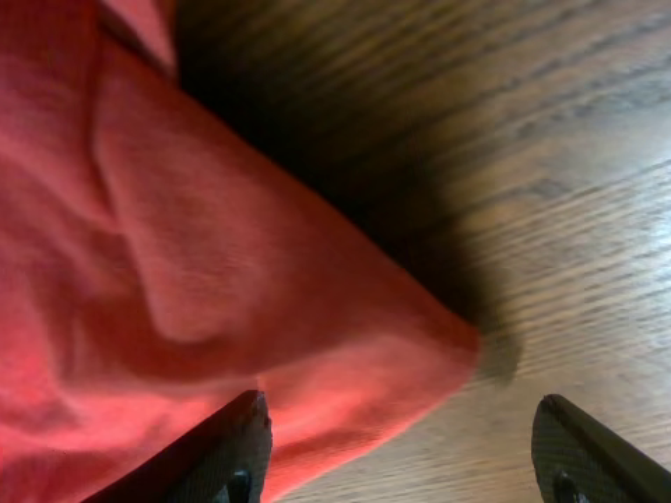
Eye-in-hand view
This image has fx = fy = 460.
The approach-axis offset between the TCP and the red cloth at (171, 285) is 0.9 cm.
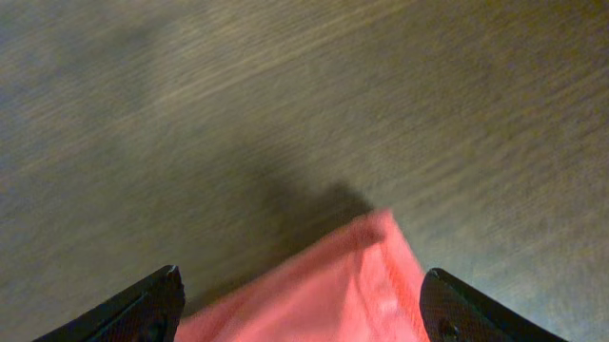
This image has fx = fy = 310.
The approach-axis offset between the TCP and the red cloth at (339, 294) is 2.5 cm.
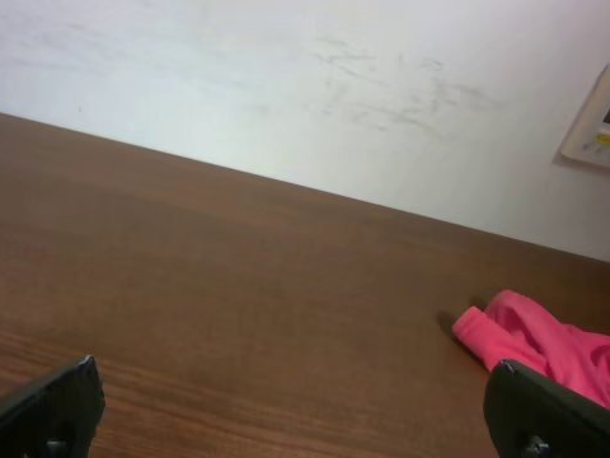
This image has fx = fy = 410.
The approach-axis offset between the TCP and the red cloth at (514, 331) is 24.9 cm.
